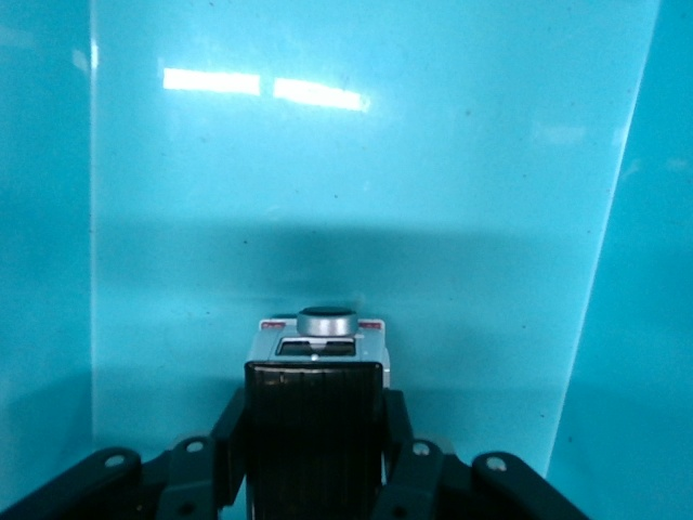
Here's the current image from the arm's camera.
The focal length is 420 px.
- the point at column 360, row 437 depth value: 12.7 centimeters
- distance from camera to the white jeep toy at column 317, row 341: 13.9 centimeters
- spatial distance the point at column 586, row 182 to the white jeep toy at column 317, row 341: 13.6 centimeters
- the point at column 657, row 480 depth from viewpoint: 14.8 centimeters
- the point at column 586, row 182 or the point at column 462, row 489 in front: The point at column 462, row 489
- the point at column 539, row 129 distance to camera: 17.5 centimeters
- depth reading for the point at column 17, row 157: 12.4 centimeters
